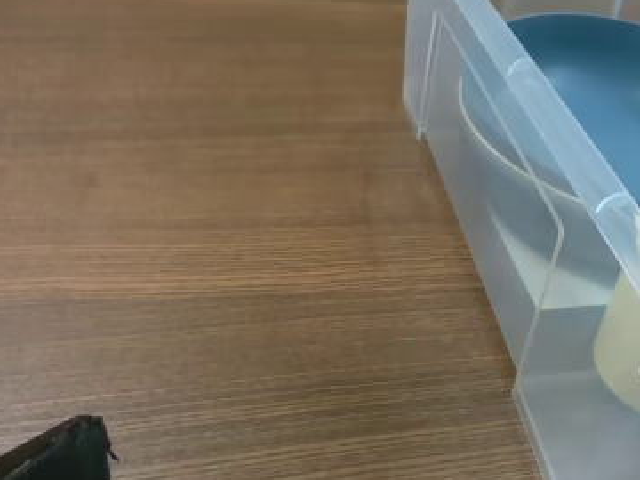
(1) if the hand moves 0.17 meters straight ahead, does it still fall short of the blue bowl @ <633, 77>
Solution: Yes
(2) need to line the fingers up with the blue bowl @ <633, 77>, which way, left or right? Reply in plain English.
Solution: The blue bowl @ <633, 77> lies to the gripper's right.
